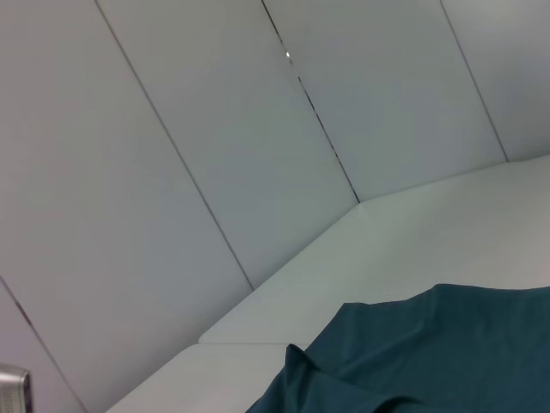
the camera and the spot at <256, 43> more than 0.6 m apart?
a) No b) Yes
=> b
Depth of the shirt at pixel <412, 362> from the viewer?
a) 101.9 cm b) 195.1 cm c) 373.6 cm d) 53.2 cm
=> d
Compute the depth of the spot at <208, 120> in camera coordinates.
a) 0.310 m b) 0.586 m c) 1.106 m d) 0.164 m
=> c
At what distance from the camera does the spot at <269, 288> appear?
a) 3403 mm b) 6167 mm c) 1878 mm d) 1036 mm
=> d
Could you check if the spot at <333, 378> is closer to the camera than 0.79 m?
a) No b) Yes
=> b
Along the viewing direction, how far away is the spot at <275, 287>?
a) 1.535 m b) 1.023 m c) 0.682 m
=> b
